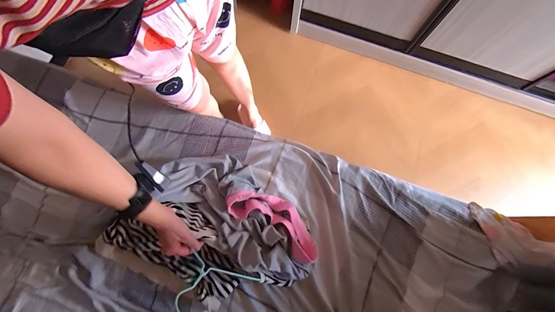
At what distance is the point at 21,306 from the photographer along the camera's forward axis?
593mm

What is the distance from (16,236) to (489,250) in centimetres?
126.6

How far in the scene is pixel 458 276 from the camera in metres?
0.648

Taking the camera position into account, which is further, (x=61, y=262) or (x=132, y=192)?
(x=61, y=262)

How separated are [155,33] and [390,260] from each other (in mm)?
769

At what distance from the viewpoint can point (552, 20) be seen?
0.949 m

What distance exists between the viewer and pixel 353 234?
66.6cm

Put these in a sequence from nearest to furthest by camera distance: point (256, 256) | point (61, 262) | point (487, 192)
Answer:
point (256, 256) → point (61, 262) → point (487, 192)

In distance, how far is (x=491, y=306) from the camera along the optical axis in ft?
2.012

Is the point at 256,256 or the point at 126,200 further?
the point at 256,256

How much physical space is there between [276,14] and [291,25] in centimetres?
10.6

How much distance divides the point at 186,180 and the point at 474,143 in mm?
1341

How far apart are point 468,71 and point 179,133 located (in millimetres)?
1373

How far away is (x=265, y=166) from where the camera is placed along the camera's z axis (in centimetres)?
71.1

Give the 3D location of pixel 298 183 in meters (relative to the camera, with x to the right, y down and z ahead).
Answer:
(0.063, 0.081, 0.702)

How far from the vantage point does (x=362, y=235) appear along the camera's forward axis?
2.186ft

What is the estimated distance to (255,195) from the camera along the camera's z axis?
0.618 meters

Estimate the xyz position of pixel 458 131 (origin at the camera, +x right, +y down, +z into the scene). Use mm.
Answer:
(911, -124, 1208)

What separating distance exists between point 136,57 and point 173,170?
0.941 feet

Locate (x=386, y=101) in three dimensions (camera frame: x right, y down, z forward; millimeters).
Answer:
(597, -297, 1313)

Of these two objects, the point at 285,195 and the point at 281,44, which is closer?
the point at 285,195

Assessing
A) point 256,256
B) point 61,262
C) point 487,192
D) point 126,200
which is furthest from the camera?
point 487,192

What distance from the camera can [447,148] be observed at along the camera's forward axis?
1.203 m
